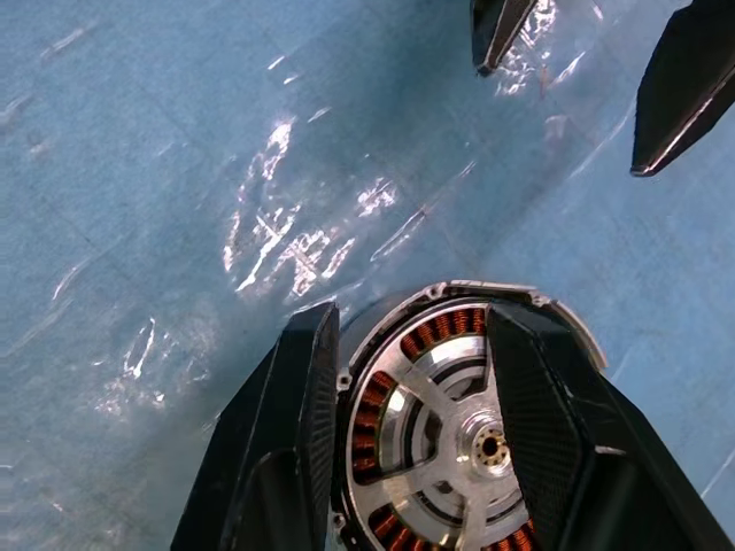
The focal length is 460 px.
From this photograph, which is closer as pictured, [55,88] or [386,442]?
[386,442]

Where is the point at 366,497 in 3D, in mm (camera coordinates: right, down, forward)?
(1, 52, 104)

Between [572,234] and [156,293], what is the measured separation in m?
0.158

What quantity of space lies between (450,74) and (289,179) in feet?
0.248

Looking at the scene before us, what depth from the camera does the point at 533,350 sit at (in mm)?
75

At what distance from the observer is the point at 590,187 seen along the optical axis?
7.55 inches

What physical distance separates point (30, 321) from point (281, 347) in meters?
0.091

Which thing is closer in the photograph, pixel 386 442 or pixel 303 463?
pixel 303 463

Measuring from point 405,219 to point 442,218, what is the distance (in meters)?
0.015

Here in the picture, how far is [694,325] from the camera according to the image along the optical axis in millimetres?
207

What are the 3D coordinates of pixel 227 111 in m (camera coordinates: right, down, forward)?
(-0.043, -0.051, 0.144)

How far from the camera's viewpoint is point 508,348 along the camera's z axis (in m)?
0.087

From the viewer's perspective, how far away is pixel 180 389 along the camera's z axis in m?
0.136

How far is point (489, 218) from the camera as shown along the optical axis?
17.4 cm

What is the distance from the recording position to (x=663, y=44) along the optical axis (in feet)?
0.397

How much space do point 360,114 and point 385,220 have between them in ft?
0.126

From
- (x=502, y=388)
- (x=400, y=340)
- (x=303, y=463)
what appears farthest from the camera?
(x=400, y=340)

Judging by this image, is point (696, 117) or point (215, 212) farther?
point (215, 212)

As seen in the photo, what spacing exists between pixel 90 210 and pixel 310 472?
109 mm

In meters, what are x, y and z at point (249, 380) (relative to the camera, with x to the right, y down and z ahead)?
(-0.018, 0.017, 0.072)

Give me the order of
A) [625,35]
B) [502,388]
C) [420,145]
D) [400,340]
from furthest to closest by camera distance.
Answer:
[625,35]
[420,145]
[400,340]
[502,388]

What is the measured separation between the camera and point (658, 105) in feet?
0.379

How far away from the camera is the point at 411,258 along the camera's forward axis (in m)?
0.162
